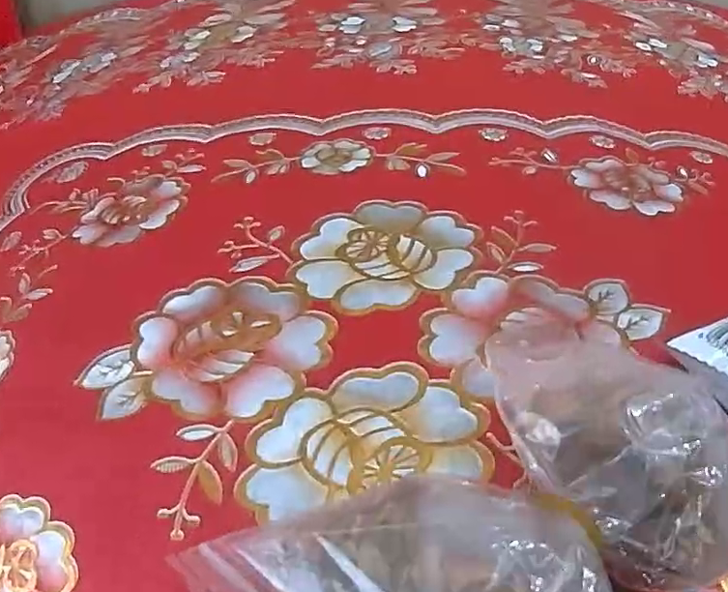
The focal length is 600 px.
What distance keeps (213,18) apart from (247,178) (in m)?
0.25

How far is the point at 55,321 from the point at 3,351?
2.2 centimetres

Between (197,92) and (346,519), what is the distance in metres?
0.27

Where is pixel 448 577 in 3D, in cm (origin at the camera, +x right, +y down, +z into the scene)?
(1.3, 4.4, 8.5)

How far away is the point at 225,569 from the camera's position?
0.10 m

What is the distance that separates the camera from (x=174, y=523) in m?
0.13

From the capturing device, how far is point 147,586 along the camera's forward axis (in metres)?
0.12

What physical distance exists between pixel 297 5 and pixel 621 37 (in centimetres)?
22.7

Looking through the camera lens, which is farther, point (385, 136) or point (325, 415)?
point (385, 136)

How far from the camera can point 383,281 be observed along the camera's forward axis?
0.616 ft

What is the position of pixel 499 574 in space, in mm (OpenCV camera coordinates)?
(21, 43, 84)

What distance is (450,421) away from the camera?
14.9 cm

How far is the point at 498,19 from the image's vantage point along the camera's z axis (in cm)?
36.9

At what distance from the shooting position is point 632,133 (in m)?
0.26

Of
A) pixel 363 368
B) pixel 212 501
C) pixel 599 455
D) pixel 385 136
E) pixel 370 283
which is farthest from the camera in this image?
pixel 385 136

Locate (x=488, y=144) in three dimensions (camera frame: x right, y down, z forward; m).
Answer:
(0.050, -0.066, 0.246)

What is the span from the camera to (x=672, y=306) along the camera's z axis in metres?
0.18

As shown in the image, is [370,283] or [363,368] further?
[370,283]

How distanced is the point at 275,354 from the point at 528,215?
10.4 cm

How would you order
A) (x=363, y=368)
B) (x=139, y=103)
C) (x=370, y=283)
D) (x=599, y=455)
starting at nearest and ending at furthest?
1. (x=599, y=455)
2. (x=363, y=368)
3. (x=370, y=283)
4. (x=139, y=103)

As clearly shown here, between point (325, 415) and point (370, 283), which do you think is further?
point (370, 283)

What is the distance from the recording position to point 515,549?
0.285 feet

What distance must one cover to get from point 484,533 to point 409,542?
0.01 metres
